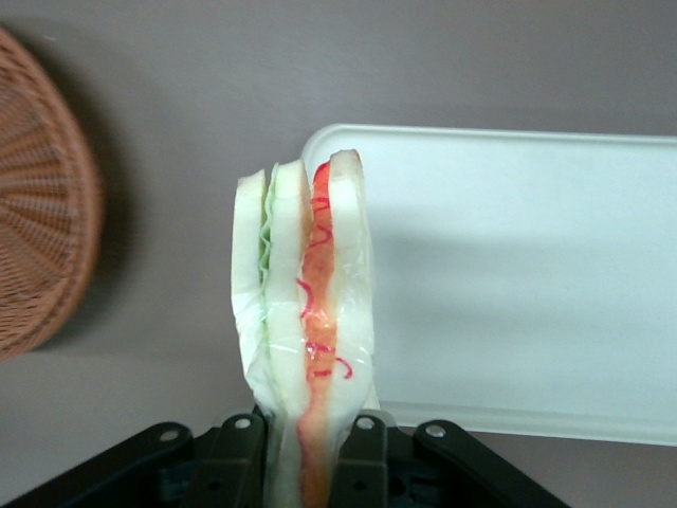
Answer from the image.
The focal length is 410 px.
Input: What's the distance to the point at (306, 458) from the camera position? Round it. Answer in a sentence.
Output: It's roughly 0.12 meters from the lens.
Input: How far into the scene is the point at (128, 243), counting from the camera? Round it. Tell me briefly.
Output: Estimated at 0.37 meters.
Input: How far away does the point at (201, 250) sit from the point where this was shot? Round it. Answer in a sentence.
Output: It's 0.37 meters away.
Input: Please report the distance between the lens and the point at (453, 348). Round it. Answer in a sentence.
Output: That's 0.37 meters.
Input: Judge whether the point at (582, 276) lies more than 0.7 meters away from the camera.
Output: Nope.
